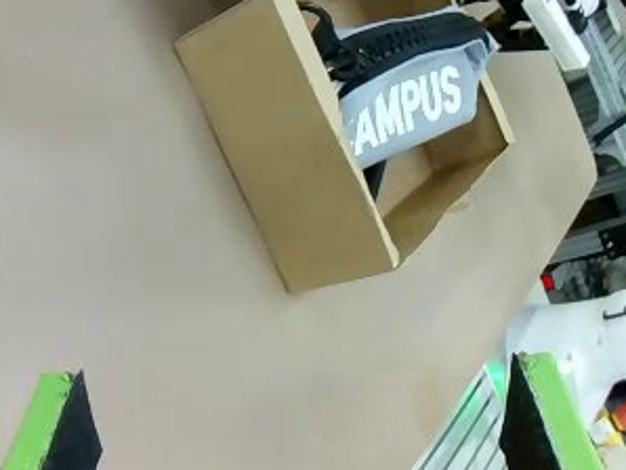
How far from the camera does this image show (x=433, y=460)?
82.8 centimetres

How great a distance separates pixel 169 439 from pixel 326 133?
19.3 cm

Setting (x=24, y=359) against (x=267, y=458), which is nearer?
(x=24, y=359)

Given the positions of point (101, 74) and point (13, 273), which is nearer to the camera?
point (13, 273)

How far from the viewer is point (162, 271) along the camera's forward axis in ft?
1.395

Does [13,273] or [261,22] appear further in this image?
[261,22]

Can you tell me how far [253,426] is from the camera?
1.485 feet

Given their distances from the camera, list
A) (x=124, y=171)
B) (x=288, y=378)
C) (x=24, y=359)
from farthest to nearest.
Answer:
(x=288, y=378), (x=124, y=171), (x=24, y=359)

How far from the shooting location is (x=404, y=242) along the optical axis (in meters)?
0.497

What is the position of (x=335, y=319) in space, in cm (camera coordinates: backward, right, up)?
(-53.1, 1.6, -6.0)

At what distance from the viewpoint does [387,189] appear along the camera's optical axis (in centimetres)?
61.3

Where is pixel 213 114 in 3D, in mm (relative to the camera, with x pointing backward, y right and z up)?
(-474, -63, 76)

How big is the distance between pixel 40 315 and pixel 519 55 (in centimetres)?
72.2

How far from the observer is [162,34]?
1.515 ft

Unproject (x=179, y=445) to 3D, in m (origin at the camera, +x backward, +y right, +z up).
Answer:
(-0.408, -0.072, -0.118)

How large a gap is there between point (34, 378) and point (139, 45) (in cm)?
21.2

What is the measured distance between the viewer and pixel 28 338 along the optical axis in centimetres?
35.2

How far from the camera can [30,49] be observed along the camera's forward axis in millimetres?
384

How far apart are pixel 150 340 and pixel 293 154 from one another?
139mm

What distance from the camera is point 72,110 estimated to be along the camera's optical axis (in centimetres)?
39.8

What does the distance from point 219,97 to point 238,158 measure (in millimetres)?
41

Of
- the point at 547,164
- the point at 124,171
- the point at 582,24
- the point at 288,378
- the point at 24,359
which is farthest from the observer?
the point at 547,164

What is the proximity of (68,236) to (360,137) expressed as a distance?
0.672 ft
